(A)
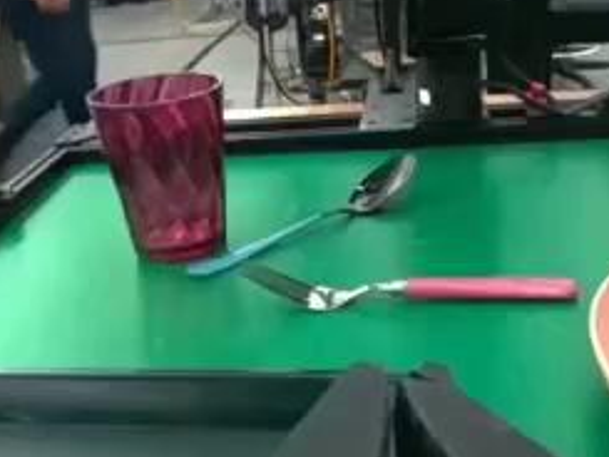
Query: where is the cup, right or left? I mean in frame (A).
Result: left
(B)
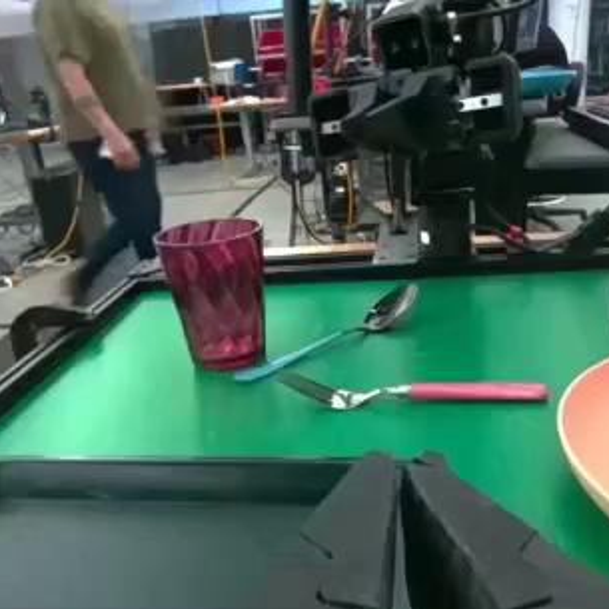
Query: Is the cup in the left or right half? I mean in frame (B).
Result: left
